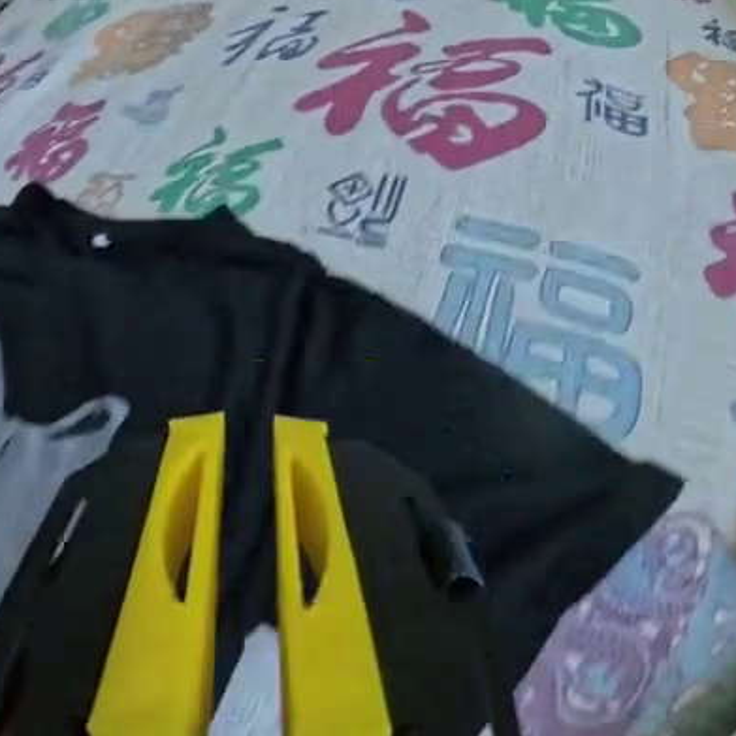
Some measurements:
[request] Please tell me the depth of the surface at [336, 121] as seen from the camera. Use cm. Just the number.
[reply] 42.1
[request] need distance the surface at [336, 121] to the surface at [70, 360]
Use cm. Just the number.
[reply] 28.7
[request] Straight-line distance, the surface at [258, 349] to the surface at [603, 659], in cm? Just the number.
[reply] 27.2
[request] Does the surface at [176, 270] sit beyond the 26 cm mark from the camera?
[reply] Yes
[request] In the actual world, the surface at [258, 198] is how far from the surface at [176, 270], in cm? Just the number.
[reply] 8.5
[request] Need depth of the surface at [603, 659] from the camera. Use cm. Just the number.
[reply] 24.6
